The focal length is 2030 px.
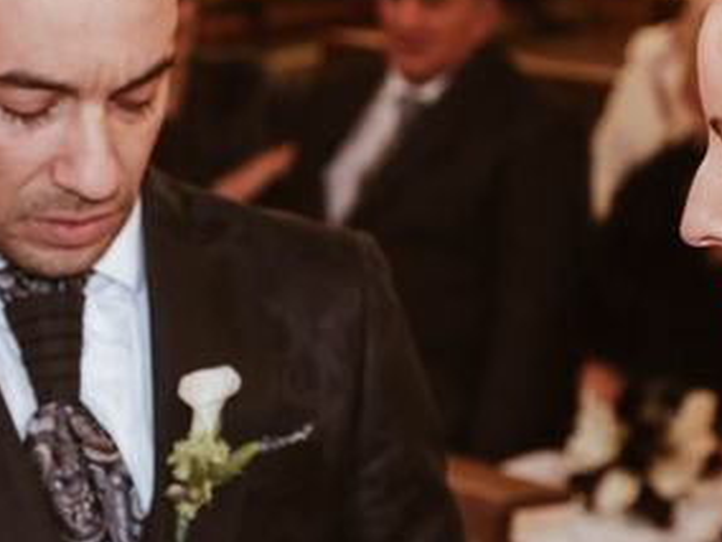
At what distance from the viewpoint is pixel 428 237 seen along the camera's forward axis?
5234 mm

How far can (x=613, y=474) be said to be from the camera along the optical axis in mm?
4381

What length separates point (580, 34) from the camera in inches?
463

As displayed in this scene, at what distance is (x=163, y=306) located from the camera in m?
2.11

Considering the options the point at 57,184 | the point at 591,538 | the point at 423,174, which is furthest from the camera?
the point at 423,174

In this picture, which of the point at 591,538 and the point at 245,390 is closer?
the point at 245,390

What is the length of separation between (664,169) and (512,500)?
132cm

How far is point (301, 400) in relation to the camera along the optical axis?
2.13 metres

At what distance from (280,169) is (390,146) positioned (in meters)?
0.30

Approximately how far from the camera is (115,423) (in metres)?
2.10

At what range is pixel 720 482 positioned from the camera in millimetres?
4392

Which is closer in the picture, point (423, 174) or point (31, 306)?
point (31, 306)

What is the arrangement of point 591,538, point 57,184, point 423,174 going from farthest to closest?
point 423,174, point 591,538, point 57,184

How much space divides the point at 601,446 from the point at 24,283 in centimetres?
251

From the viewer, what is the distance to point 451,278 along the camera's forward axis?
521cm

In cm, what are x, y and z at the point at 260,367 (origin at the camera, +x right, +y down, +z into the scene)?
(-11, 10, 212)

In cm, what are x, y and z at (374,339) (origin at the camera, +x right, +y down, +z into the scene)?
(1, 7, 216)

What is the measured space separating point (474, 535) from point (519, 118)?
1.72m

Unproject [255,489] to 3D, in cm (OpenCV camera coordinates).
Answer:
(-11, 22, 208)

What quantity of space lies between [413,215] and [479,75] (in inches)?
16.3

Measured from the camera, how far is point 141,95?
2.03 metres

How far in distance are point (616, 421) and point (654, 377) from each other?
196mm

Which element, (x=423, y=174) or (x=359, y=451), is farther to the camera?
(x=423, y=174)
